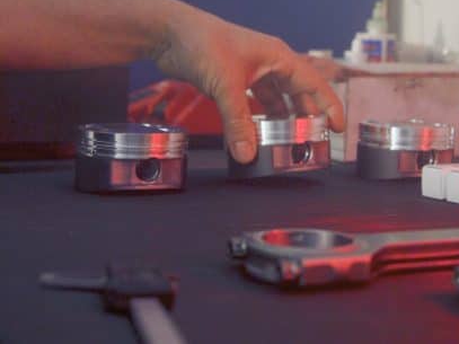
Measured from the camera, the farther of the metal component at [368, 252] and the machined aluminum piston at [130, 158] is the machined aluminum piston.
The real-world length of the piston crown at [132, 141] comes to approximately 9 cm.
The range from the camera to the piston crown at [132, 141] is 130 cm.
